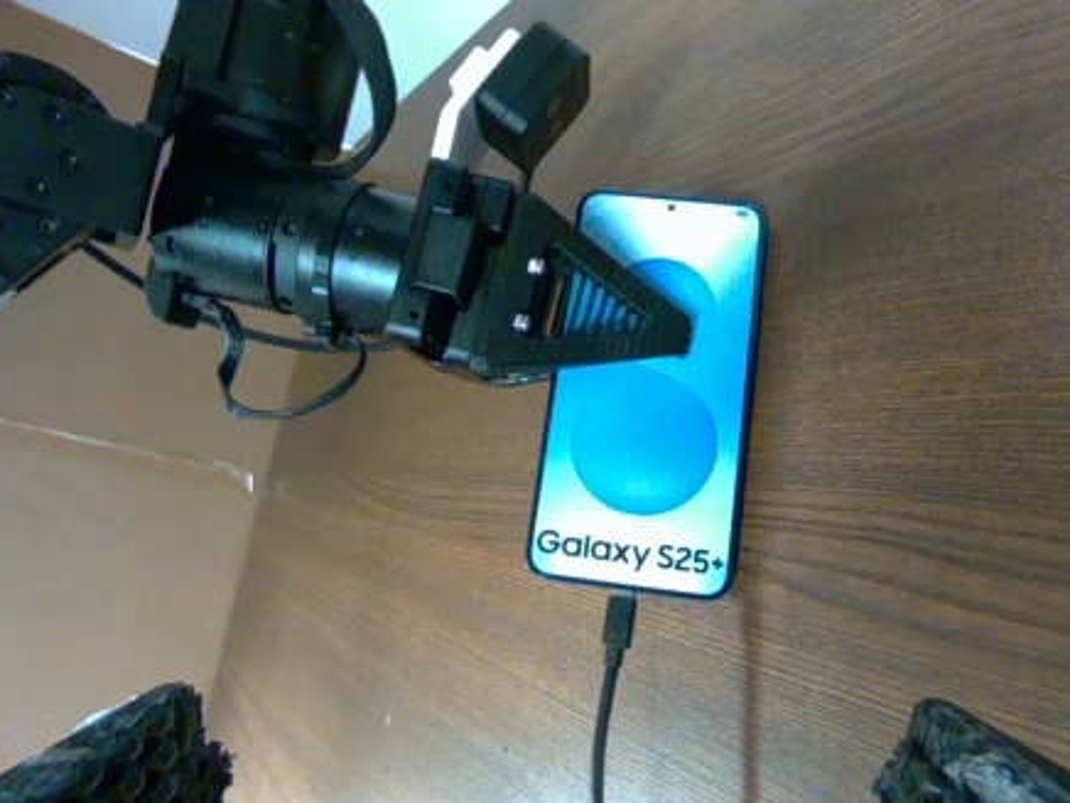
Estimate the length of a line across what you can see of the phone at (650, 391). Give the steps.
Actual size ≈ 15.1 cm
Edges: (628, 588), (672, 197)
Size in pixels = √((672 − 628)² + (588 − 197)²) = 393 px
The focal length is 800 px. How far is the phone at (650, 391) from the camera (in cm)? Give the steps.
Depth = focal length × actual size ÷ size in pixels = 800 × 15.1 ÷ 393 = 30.7 cm
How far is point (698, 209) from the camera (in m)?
0.31
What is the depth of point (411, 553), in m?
0.54
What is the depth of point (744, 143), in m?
0.35
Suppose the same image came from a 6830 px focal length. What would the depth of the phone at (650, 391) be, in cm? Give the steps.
Depth = focal length × actual size ÷ size in pixels = 6830 × 15.1 ÷ 393 = 262.4 cm
